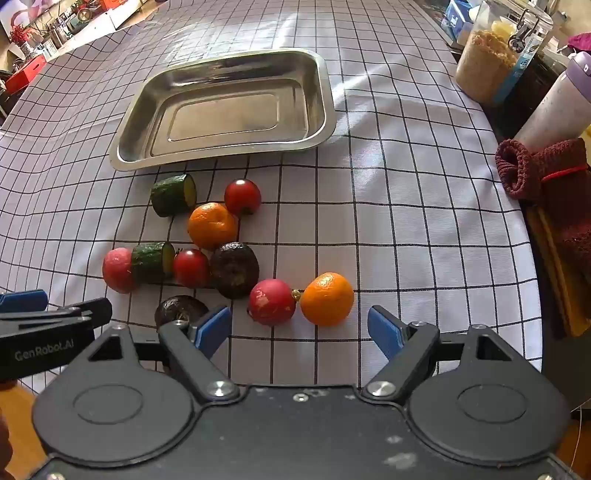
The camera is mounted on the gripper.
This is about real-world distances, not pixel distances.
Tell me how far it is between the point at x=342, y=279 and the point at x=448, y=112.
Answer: Around 28.0 cm, point to point.
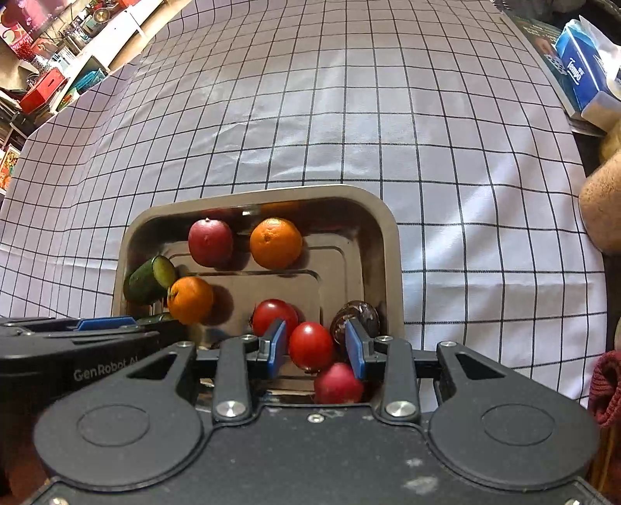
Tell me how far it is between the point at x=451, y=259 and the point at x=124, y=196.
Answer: Around 37.6 cm, point to point.
